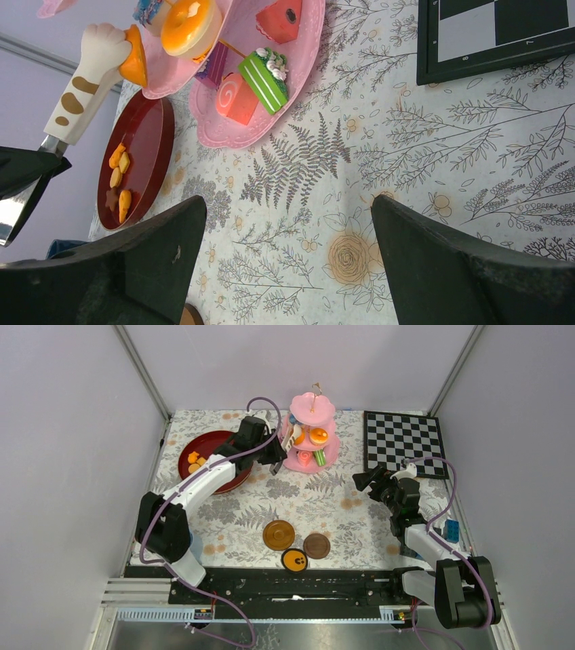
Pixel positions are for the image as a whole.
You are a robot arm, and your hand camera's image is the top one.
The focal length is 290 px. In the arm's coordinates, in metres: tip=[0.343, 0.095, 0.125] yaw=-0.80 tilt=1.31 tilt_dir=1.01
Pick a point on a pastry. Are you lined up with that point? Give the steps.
Pastry: pixel (134, 57)
Going straight down, the gripper lands at: (389, 226)
Gap right in the picture ≈ -0.175 m
Gap up in the picture ≈ 0.167 m
Picture right, in the arm's axes = (cos(yaw), sin(yaw)) = (cos(-0.80), sin(-0.80)) = (0.697, -0.717)
Picture up, in the arm's axes = (-sin(yaw), cos(yaw)) = (0.717, 0.697)
Move = gap right * picture right + gap up * picture up = -0.175 * (0.697, -0.717) + 0.167 * (0.717, 0.697) = (-0.002, 0.242) m
Goal = tip + move = (0.343, 0.095) + (-0.002, 0.242) = (0.341, 0.337) m
Length of the move = sqrt((-0.002)^2 + 0.242^2) = 0.242 m
Lined up (within 0.02 m)? 0.242 >= 0.02, so no
